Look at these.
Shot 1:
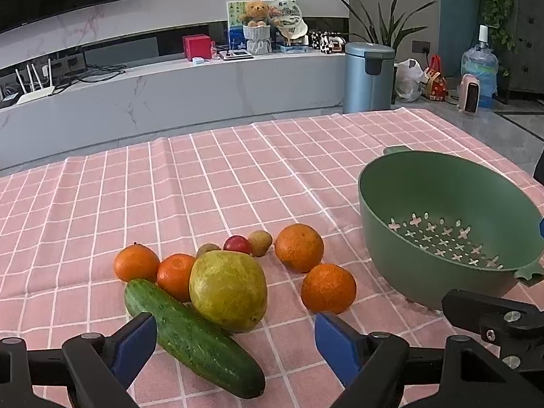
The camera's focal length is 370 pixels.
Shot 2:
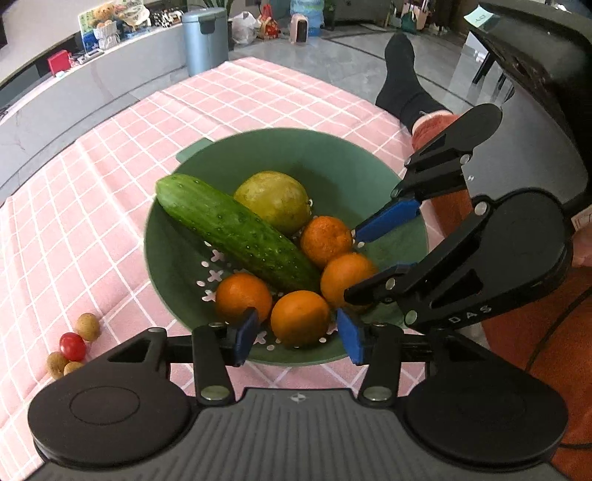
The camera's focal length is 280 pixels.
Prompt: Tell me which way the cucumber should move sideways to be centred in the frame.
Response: Right.

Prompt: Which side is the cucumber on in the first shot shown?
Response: Left.

